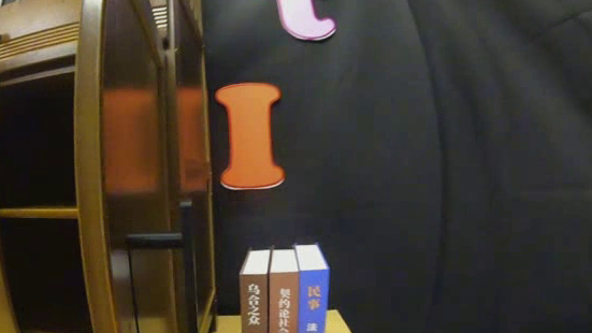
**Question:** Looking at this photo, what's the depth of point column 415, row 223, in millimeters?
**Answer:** 920 mm

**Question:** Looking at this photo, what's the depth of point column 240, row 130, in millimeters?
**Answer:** 877 mm

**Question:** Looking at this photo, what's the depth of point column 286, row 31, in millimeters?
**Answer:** 912 mm

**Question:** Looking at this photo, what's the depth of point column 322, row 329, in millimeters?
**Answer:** 435 mm

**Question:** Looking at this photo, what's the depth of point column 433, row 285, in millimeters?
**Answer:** 917 mm

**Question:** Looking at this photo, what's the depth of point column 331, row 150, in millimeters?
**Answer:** 908 mm

